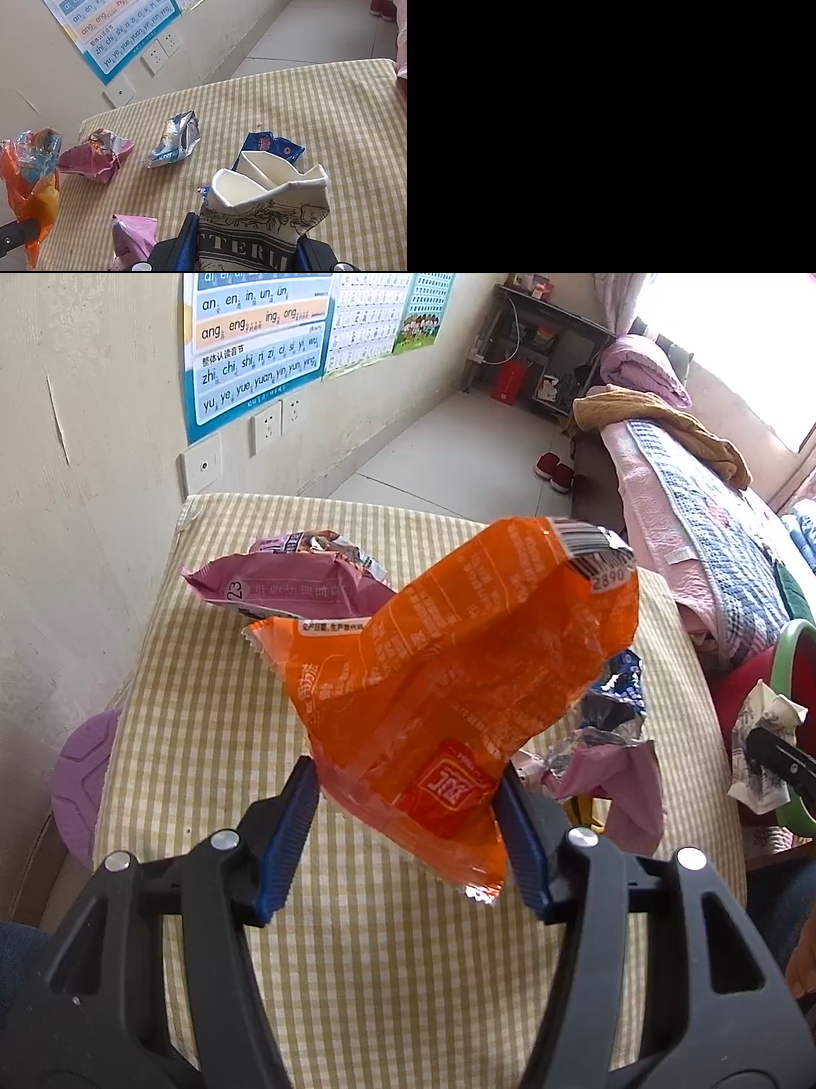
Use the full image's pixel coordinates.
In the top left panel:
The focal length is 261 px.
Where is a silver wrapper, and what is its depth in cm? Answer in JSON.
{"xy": [175, 139], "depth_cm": 29.9}
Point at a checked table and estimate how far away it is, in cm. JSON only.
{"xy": [347, 109], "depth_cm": 29.1}
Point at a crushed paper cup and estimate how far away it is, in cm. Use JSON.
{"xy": [262, 232], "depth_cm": 9.6}
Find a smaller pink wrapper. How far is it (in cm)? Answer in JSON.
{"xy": [135, 236], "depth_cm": 16.8}
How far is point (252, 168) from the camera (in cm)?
11.8
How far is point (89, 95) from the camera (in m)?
0.64
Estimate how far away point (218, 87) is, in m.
0.38
